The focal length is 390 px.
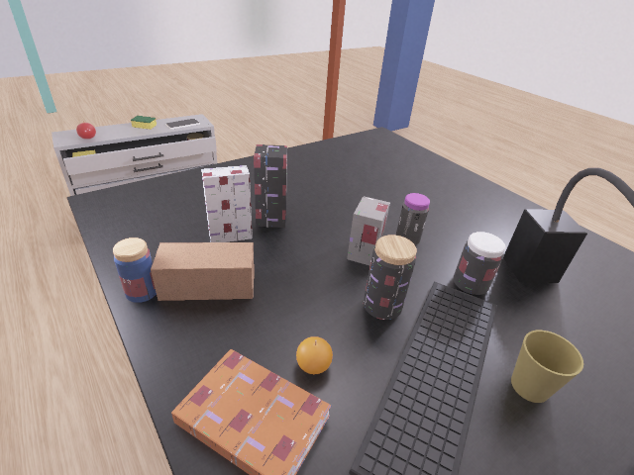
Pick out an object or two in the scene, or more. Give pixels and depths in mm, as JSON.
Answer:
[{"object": "cup", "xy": [551, 356], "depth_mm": 651}, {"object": "jar", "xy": [478, 263], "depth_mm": 781}, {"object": "box", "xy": [203, 270], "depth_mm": 728}]

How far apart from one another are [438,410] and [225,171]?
1.970 feet

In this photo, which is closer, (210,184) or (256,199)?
(210,184)

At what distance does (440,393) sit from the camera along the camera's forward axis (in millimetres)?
622

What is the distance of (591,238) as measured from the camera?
3.391ft

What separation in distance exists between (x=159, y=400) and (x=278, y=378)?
183mm

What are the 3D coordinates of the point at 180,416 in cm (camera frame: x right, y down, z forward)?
(-19.1, 25.1, 55.5)

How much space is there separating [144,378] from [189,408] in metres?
0.115

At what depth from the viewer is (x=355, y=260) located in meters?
0.894

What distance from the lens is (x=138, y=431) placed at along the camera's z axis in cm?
118.8

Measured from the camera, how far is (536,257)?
83.1cm

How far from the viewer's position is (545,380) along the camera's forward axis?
59.4 centimetres

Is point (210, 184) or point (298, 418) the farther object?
point (210, 184)

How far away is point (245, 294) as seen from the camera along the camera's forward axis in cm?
77.4

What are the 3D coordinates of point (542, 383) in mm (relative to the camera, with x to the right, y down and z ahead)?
(343, 222, 601)

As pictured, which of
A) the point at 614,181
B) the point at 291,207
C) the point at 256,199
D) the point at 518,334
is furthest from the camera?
the point at 291,207

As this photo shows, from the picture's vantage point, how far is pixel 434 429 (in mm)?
577

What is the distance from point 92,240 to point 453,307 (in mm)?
796
